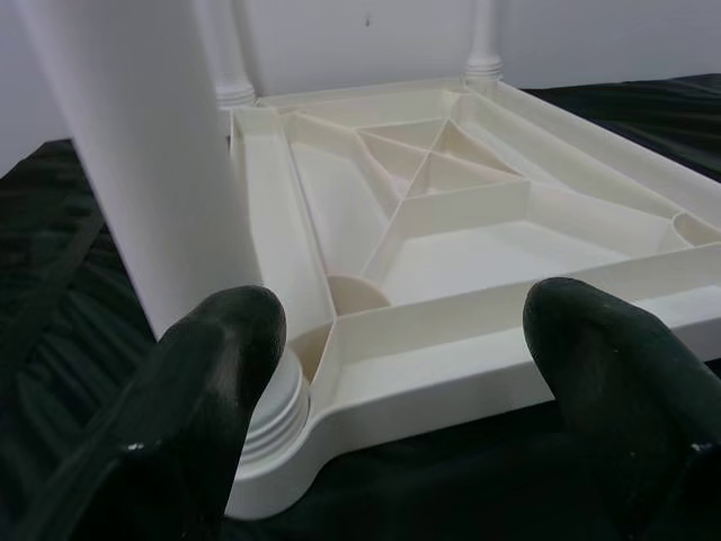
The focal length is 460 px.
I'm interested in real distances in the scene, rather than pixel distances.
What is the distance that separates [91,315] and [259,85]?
0.404 meters

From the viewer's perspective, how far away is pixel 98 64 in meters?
0.096

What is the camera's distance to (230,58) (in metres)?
0.539

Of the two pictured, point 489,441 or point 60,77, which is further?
point 489,441

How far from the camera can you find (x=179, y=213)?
11.6 cm

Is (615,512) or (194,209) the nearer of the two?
(615,512)

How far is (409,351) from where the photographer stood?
0.707 feet

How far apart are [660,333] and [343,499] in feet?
0.505

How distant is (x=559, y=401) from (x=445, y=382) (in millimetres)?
104

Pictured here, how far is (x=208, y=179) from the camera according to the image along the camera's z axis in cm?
11.8

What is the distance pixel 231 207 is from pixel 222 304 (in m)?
0.048

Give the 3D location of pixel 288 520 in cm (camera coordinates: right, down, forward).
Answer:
(-3.1, 9.9, 18.2)

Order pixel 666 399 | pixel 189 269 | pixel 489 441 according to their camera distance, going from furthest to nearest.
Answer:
1. pixel 489 441
2. pixel 189 269
3. pixel 666 399

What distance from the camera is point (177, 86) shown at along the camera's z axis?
0.104 meters

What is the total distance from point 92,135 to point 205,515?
0.283 feet

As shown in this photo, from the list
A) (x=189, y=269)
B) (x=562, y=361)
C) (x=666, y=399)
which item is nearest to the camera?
(x=666, y=399)

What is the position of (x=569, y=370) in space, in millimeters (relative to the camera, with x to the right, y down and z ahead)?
(38, 18, 85)

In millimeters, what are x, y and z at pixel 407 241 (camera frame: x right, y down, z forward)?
(28, -20, 318)

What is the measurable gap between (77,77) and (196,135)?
26mm

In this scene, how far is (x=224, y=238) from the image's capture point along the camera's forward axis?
12.6 cm

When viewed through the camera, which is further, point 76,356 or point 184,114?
point 76,356

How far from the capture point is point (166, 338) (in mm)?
73

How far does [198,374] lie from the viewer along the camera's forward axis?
0.210 ft
